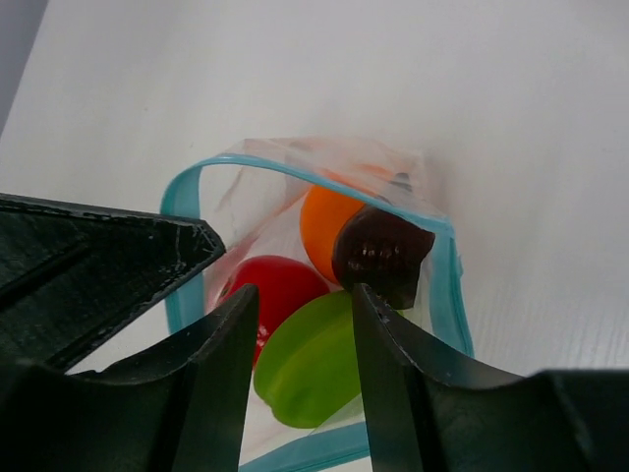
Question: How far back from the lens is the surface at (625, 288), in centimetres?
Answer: 21.5 cm.

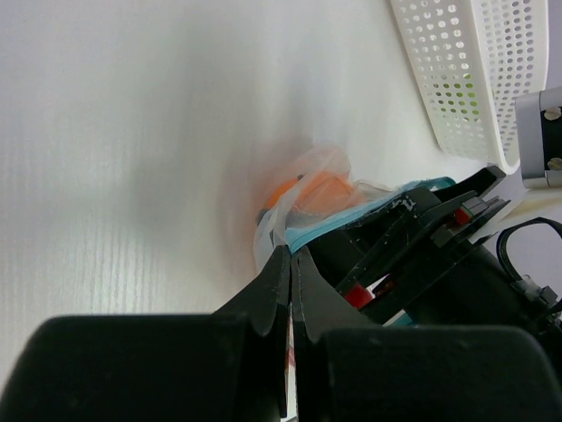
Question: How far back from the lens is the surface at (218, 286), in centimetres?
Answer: 24.9 cm.

